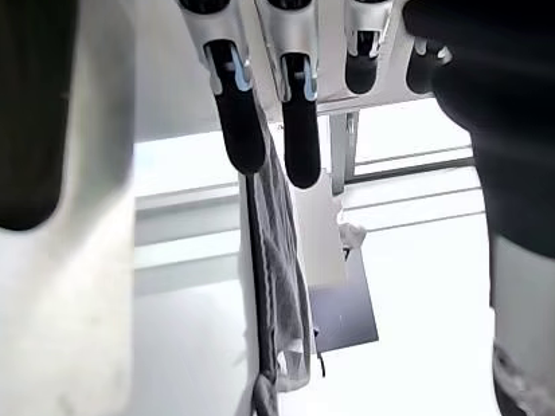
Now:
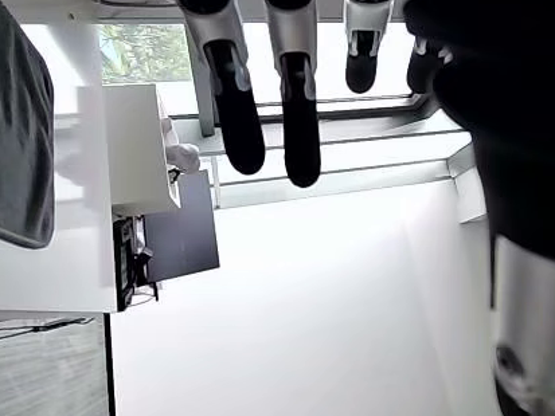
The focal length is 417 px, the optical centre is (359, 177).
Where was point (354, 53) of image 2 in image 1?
on the gripper
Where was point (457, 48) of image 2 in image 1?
on the gripper
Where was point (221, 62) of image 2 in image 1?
on the gripper
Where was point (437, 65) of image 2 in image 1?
on the gripper
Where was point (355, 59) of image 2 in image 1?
on the gripper
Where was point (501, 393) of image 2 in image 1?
on the gripper
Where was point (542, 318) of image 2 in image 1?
on the gripper
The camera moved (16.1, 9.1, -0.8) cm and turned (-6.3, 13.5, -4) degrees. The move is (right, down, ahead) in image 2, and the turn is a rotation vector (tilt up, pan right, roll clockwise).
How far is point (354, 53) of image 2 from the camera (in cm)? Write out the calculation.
In image 1: it moves with the camera, so can't triangulate
Depth by eye ≈ 15.2 cm
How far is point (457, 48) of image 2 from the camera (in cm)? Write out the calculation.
In image 1: it moves with the camera, so can't triangulate
Depth by eye ≈ 6.5 cm
